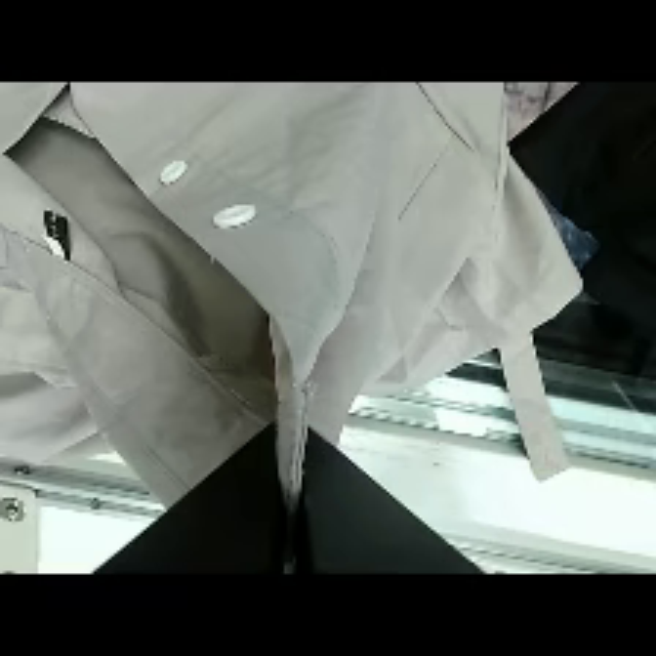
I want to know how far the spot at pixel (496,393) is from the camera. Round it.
around 0.44 metres
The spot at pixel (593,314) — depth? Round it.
around 0.41 metres
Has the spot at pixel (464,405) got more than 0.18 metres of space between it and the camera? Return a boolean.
true
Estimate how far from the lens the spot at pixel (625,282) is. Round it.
around 0.40 metres
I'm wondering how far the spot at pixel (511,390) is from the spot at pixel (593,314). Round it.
around 0.07 metres
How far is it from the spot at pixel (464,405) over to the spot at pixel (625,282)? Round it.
around 0.12 metres
